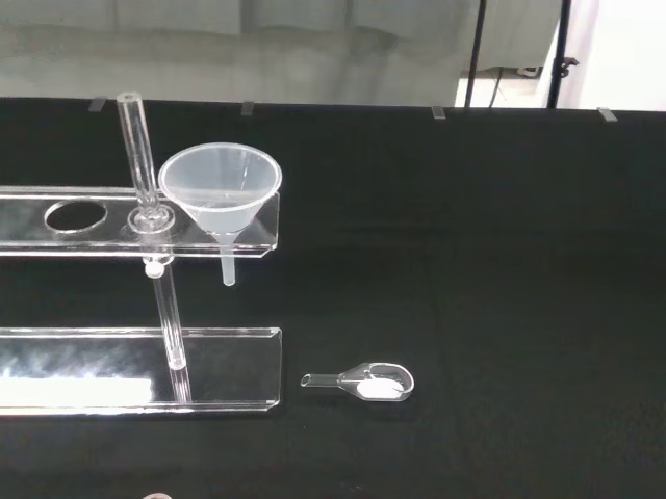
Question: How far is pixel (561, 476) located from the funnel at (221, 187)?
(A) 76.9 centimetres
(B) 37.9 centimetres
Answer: B

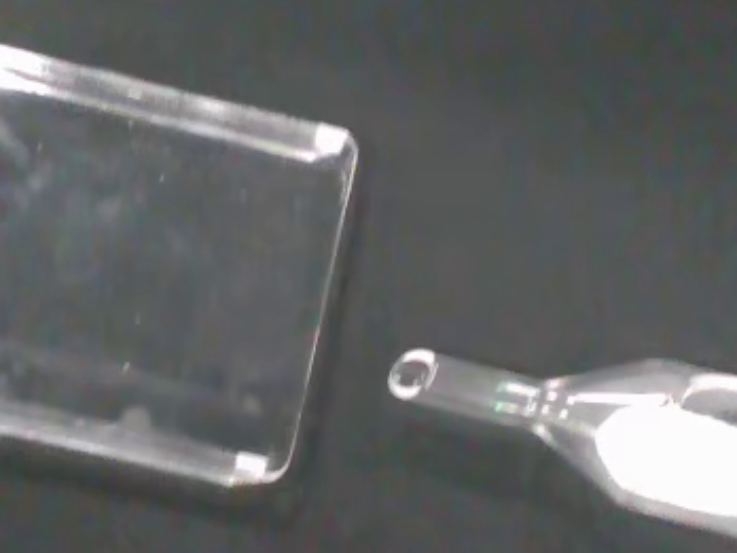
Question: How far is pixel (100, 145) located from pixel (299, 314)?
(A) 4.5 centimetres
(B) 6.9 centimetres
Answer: B

